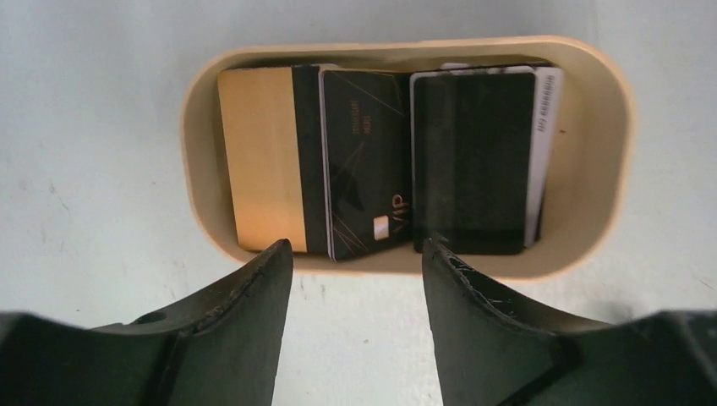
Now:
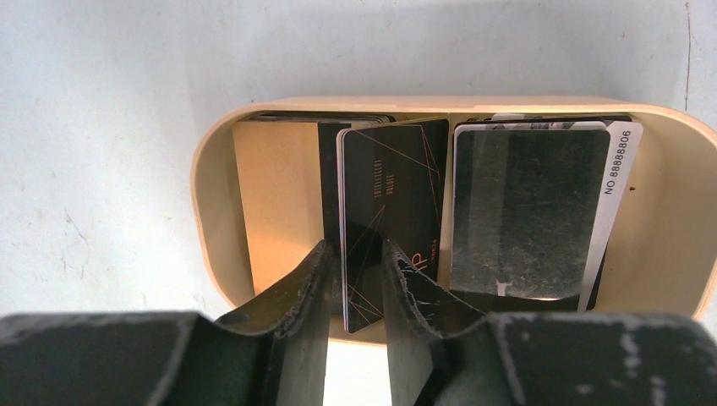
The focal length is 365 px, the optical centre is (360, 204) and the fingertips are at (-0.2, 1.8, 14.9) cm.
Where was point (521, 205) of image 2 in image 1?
[470, 143]
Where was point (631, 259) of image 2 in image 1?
[567, 194]
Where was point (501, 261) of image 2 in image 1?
[457, 196]
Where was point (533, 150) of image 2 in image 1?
[477, 92]
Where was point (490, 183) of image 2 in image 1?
[443, 123]
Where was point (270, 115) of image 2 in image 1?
[251, 66]
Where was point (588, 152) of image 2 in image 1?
[521, 92]
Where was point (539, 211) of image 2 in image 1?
[484, 147]
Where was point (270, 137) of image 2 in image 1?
[251, 84]
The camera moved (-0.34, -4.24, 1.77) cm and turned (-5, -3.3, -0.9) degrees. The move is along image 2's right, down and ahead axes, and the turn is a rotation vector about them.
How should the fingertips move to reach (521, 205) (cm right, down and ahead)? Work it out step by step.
In image 1: (470, 143)
Lens distortion: small
Corrected for the turn = (470, 143) rotated by (5, 3.3, 0.9) degrees = (497, 110)
Disparity in y = 110 − 205 = -95 px
Pixels from centre = 110 − 204 = -94 px
Depth = (focal length × move down − pixels from centre × move ahead) ÷ disparity = (365 × (-4.24) − (-94) × 1.77) ÷ (-95) = (-1547.6 − (-166.38)) ÷ (-95) = -1381.22 ÷ (-95) = 14.5 cm
Right of the camera = (x − centre x) × depth ÷ focal length = (521 − 360) × 14.5 ÷ 365 = 6.4 cm
Down from the camera = (y − centre y) × depth ÷ focal length = (205 − 204) × 14.5 ÷ 365 = 0.0 cm
From the fingertips = (right, down, depth) − fingertips = (6.4, 0.0, 14.5) − (-0.2, 1.8, 14.9) = (6.6, -1.8, -0.4) cm
Between the fingers? no
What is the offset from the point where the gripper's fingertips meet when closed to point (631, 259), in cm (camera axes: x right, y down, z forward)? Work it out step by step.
In image 1: (567, 194)
Lens distortion: small
Corrected for the turn = (567, 194) rotated by (5, 3.3, 0.9) degrees = (598, 165)
Disparity in y = 165 − 259 = -94 px
Pixels from centre = 165 − 204 = -39 px
Depth = (focal length × move down − pixels from centre × move ahead) ÷ disparity = (365 × (-4.24) − (-39) × 1.77) ÷ (-94) = (-1547.6 − (-69.03)) ÷ (-94) = -1478.57 ÷ (-94) = 15.7 cm
Right of the camera = (x − centre x) × depth ÷ focal length = (631 − 360) × 15.7 ÷ 365 = 11.7 cm
Down from the camera = (y − centre y) × depth ÷ focal length = (259 − 204) × 15.7 ÷ 365 = 2.4 cm
From the fingertips = (right, down, depth) − fingertips = (11.7, 2.4, 15.7) − (-0.2, 1.8, 14.9) = (11.9, 0.6, 0.8) cm
Between the fingers? no
